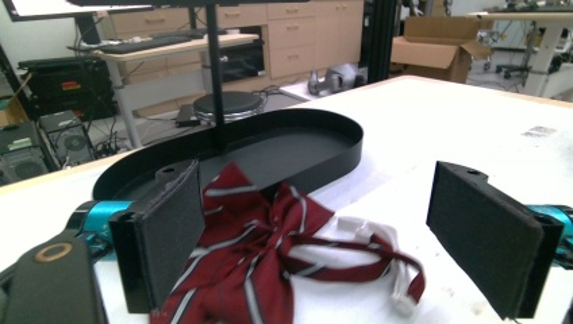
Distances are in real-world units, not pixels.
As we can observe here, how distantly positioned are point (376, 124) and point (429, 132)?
0.245ft

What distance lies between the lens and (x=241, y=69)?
2.892 m

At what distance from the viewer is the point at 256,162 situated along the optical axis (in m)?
0.358

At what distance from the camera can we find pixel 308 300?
19.2 centimetres

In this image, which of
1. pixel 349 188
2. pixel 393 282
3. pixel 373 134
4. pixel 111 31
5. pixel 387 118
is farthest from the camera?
pixel 111 31

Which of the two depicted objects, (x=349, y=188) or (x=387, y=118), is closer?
(x=349, y=188)

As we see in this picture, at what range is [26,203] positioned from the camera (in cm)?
30.2

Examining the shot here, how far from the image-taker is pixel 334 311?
185 mm

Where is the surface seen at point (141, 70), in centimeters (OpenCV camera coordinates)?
(-116.6, -73.2, 233.8)

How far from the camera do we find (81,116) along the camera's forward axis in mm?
2390

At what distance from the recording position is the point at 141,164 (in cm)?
33.0

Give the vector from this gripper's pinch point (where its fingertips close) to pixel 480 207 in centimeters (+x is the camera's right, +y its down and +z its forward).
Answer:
(4.2, 0.5, -3.6)

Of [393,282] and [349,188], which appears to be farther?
[349,188]

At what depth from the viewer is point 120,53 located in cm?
125.1

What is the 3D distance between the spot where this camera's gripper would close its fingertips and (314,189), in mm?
188

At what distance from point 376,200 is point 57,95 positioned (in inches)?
108.64

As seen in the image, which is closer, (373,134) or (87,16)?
(373,134)

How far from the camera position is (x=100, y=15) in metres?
1.412

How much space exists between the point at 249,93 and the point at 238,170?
1265 millimetres

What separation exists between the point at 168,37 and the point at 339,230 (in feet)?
5.566

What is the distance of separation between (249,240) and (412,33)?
2470 millimetres

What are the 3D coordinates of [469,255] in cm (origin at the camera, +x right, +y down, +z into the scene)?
(5.1, 2.6, 8.2)

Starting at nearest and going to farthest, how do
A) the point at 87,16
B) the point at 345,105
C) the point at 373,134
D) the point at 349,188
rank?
the point at 349,188
the point at 373,134
the point at 345,105
the point at 87,16

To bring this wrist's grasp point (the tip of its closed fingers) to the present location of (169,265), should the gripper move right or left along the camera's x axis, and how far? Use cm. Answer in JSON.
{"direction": "left", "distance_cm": 4.0}

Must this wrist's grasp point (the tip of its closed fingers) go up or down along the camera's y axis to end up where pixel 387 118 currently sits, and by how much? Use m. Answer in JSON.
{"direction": "up", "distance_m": 0.078}

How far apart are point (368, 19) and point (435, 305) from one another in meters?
3.950

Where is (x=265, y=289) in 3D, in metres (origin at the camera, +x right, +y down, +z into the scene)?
(-0.013, 0.080, 0.184)
